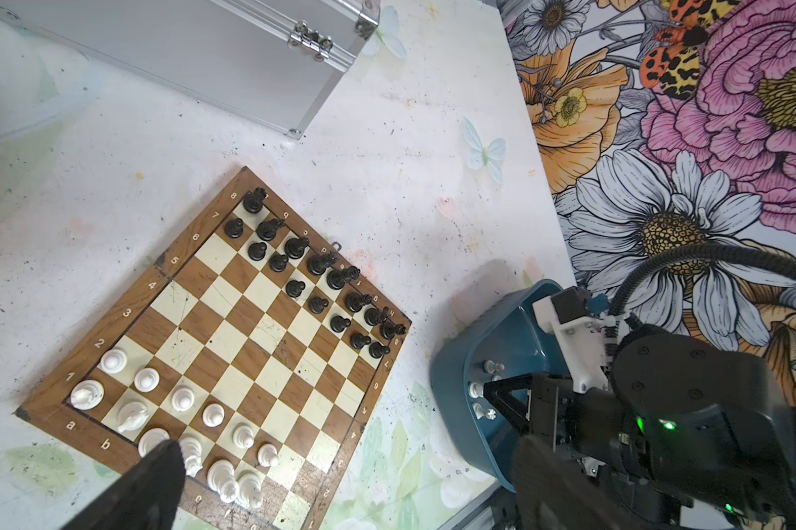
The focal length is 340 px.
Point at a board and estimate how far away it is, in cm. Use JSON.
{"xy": [206, 320], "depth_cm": 28.4}
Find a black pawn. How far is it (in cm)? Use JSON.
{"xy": [233, 227], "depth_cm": 30.6}
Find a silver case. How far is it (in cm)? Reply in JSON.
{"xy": [209, 33], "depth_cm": 26.2}
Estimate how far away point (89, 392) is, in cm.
23.2
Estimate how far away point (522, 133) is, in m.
0.624
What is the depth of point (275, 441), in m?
0.293
